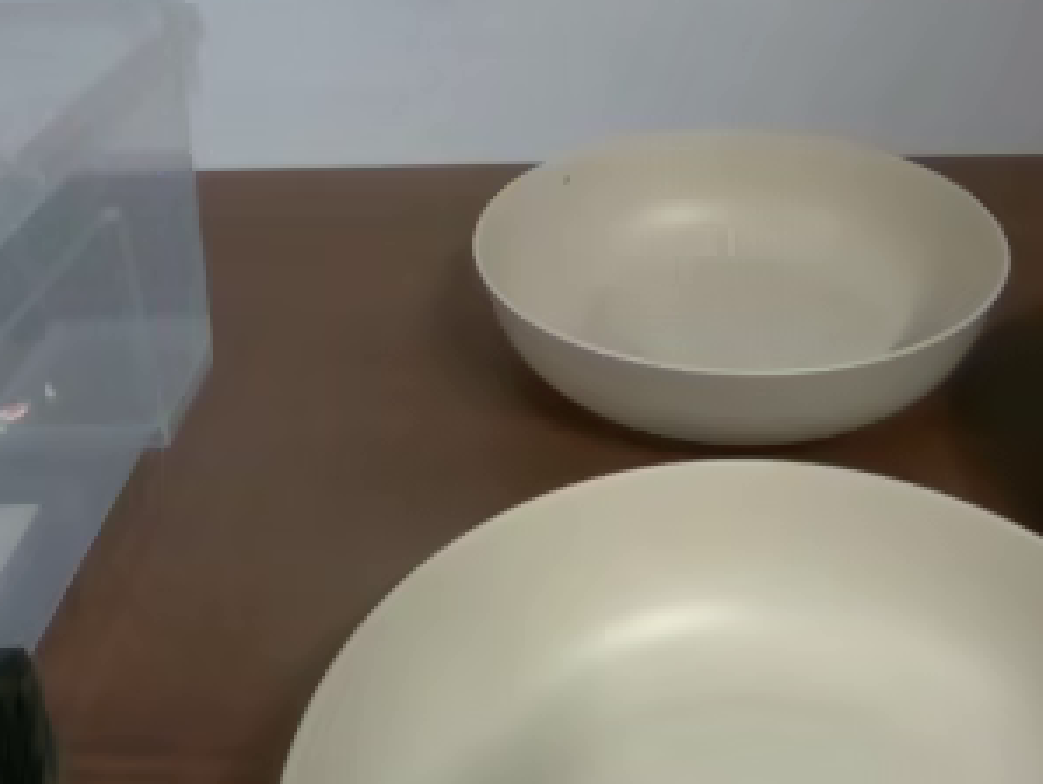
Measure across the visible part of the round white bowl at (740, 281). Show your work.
Real size ≈ 18.6 cm
Edges: (491, 288), (999, 288)
Size in pixels = 999 - 491 = 508 px
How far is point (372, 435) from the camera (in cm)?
41.3
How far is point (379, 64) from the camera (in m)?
0.60
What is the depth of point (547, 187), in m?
0.49
